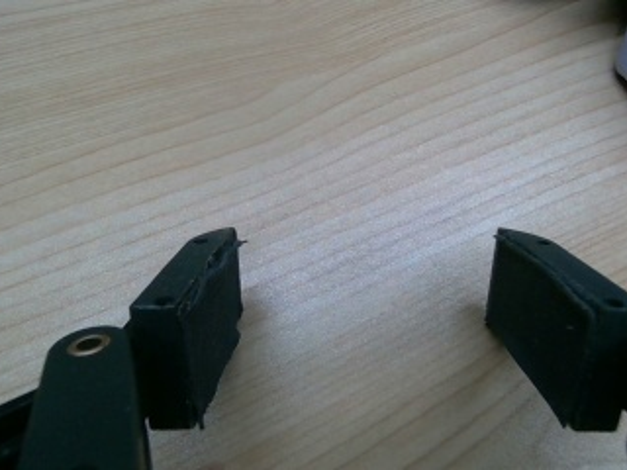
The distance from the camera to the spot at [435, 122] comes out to 0.139 metres.
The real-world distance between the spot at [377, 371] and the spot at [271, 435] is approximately 0.028 metres.
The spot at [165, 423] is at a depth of 0.070 metres.
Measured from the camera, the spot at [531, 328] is 0.077 metres away.
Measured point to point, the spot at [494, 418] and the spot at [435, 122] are 0.090 metres apart.
